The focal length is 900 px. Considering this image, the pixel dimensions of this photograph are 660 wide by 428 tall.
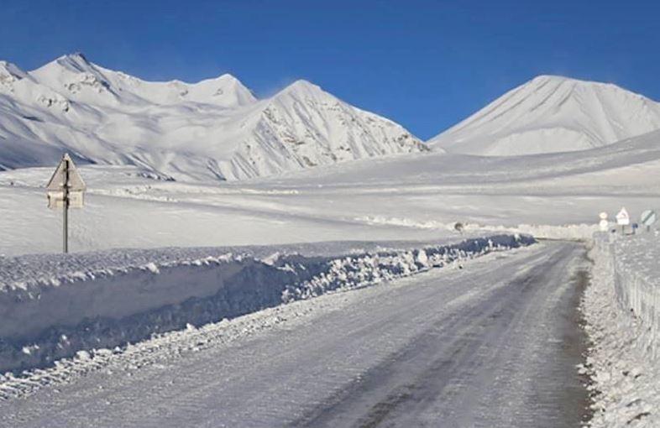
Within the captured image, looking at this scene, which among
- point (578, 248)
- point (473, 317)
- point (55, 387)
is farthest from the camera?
point (578, 248)

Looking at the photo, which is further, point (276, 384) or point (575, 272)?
point (575, 272)

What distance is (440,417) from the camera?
822cm

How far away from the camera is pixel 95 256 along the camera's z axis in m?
16.6

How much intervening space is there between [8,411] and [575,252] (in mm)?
36835

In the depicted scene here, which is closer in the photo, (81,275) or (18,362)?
(18,362)

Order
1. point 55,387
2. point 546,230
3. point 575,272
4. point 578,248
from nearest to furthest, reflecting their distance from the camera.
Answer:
point 55,387 < point 575,272 < point 578,248 < point 546,230

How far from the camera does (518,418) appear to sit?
8.26m

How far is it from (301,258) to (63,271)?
9.94 meters

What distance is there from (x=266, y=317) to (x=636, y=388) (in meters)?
7.71

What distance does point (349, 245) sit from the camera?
111 ft

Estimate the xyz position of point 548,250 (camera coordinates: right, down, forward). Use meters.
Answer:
(10.68, 1.78, 43.78)

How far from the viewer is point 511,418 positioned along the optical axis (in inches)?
325

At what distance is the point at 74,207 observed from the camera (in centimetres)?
1711

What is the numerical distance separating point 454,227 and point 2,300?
67960 mm

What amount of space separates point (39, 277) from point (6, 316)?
1518 mm

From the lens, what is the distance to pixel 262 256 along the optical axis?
2111 centimetres

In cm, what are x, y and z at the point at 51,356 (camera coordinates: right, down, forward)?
(-338, 173, 1090)

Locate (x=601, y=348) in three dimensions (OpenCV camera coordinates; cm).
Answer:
(366, 182, 1209)

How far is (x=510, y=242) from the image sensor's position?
5091 centimetres

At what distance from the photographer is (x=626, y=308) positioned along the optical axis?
563 inches

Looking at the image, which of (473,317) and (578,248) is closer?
(473,317)

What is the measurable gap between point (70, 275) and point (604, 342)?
25.1 ft
